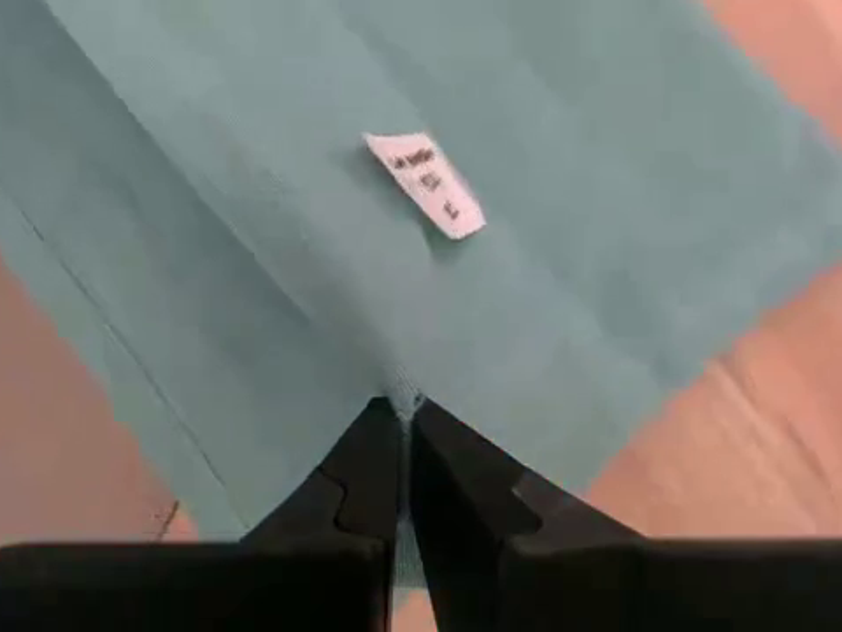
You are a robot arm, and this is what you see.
How far does the small white label extend at its longest (cm)?
Around 4.0 cm, longest side.
For this image, determine the depth of the small white label. In cm, please.
Roughly 17.9 cm.
